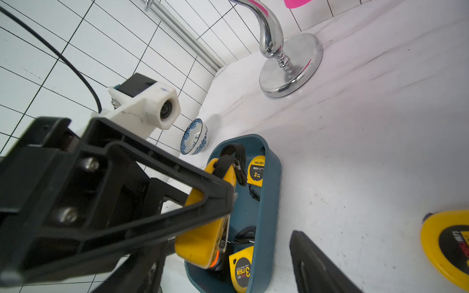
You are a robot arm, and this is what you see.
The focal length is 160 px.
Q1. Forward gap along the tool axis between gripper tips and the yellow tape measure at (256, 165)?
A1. about 206 mm

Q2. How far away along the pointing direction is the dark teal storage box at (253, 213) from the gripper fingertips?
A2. about 164 mm

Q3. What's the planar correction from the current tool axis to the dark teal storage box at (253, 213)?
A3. right 45 mm, down 156 mm

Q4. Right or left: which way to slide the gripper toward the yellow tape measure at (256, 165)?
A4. right

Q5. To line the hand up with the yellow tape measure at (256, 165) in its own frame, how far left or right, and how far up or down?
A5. right 52 mm, down 84 mm

